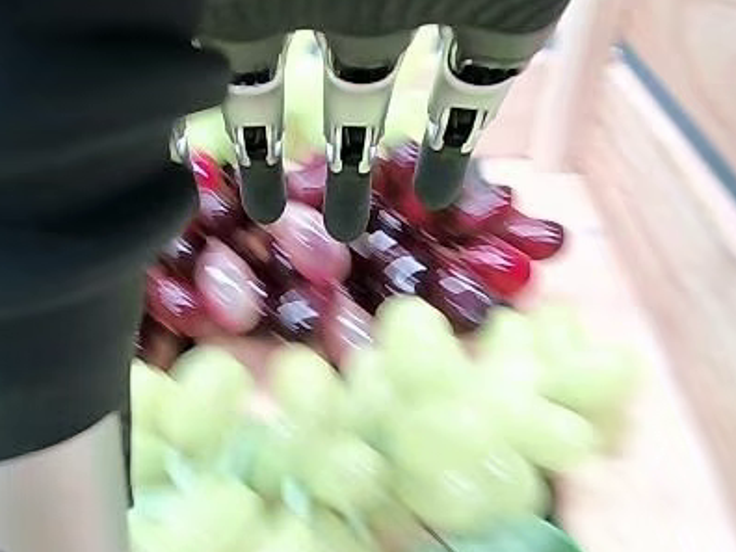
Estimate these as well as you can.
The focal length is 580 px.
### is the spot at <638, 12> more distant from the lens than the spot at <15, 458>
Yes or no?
Yes

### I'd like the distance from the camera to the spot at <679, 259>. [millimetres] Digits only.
300

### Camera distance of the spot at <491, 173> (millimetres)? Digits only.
428

